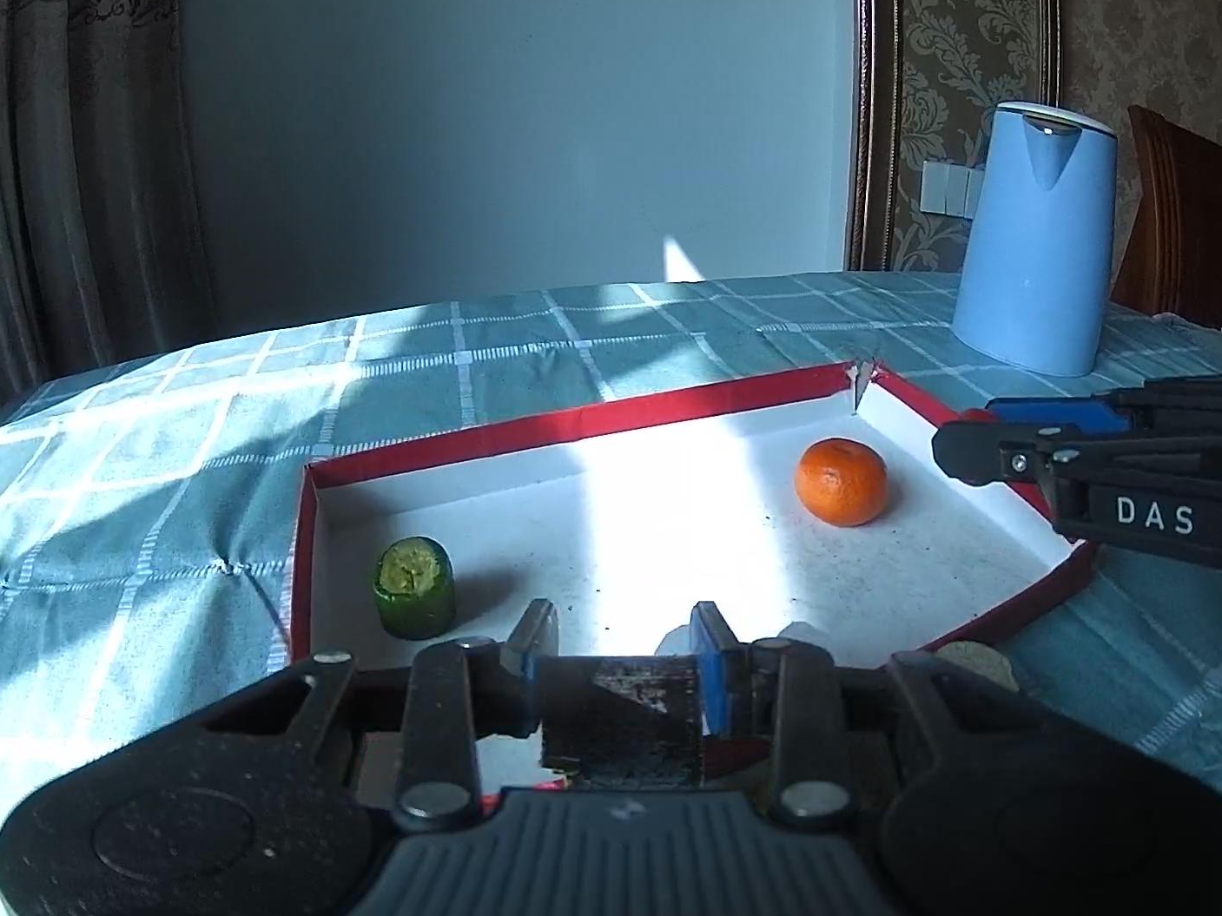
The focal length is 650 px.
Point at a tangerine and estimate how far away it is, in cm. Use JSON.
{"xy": [840, 476], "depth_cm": 27.6}
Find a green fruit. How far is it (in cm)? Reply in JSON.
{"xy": [415, 589], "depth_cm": 21.6}
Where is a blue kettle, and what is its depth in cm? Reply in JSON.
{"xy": [1033, 292], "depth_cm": 45.6}
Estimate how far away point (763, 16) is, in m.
0.880
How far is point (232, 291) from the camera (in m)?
1.084
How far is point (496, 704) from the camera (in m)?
0.101
